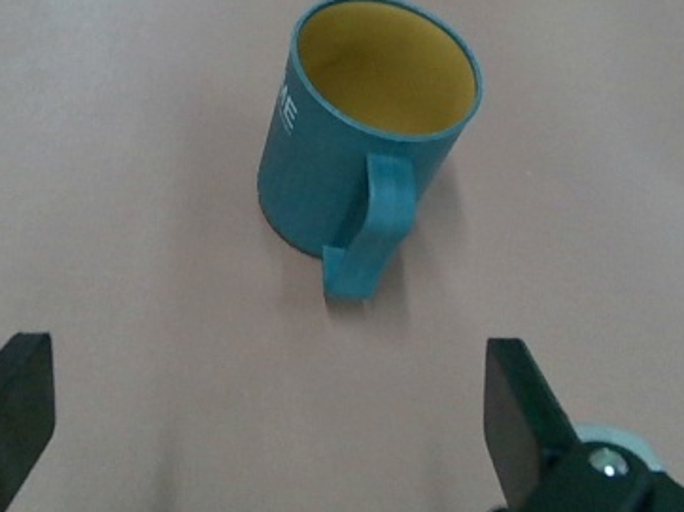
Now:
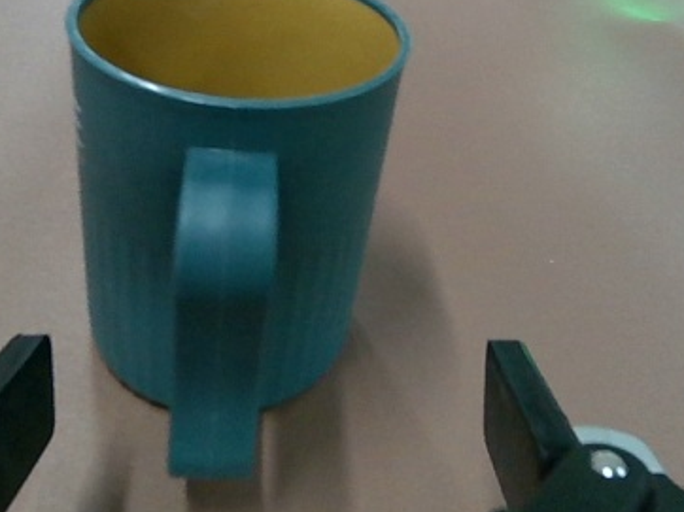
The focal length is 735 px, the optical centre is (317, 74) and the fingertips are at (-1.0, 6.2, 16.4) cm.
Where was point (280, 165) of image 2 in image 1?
[412, 165]
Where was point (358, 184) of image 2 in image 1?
[434, 165]
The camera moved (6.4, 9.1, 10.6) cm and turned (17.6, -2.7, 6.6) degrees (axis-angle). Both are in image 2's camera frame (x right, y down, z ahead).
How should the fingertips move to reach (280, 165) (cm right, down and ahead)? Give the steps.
Same point in image 1: (412, 165)
Lens distortion: small
Corrected for the turn = (412, 165) rotated by (-17.6, 2.7, -6.6) degrees = (483, 397)
Parallax in y = 397 - 165 = 232 px
Pixels from centre = 397 - 74 = 323 px
Depth = (focal length * move down - pixels from centre * move ahead) / parallax = (735 * 9.1 - 323 * 10.6) / 232 = (6688.5 - 3423.8) / 232 = 3264.7 / 232 = 14.1 cm
Right of the camera = (x - centre x) * depth / focal length = (280 - 317) * 14.1 / 735 = -0.7 cm
Down from the camera = (y - centre y) * depth / focal length = (165 - 74) * 14.1 / 735 = 1.7 cm
Offset = (right, down, depth) - fingertips = (-0.7, 1.7, 14.1) - (-1.0, 6.2, 16.4) = (0.3, -4.5, -2.3) cm
Is that point where the fingertips would close? no
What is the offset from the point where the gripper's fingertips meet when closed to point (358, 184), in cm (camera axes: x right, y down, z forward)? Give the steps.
Same point in image 1: (434, 165)
Lens distortion: small
Corrected for the turn = (434, 165) rotated by (-17.6, 2.7, -6.6) degrees = (507, 395)
Parallax in y = 395 - 184 = 211 px
Pixels from centre = 395 - 74 = 321 px
Depth = (focal length * move down - pixels from centre * move ahead) / parallax = (735 * 9.1 - 321 * 10.6) / 211 = (6688.5 - 3402.6) / 211 = 3285.9 / 211 = 15.6 cm
Right of the camera = (x - centre x) * depth / focal length = (358 - 317) * 15.6 / 735 = 0.9 cm
Down from the camera = (y - centre y) * depth / focal length = (184 - 74) * 15.6 / 735 = 2.3 cm
Offset = (right, down, depth) - fingertips = (0.9, 2.3, 15.6) - (-1.0, 6.2, 16.4) = (1.9, -3.9, -0.8) cm
Is that point where the fingertips would close? no
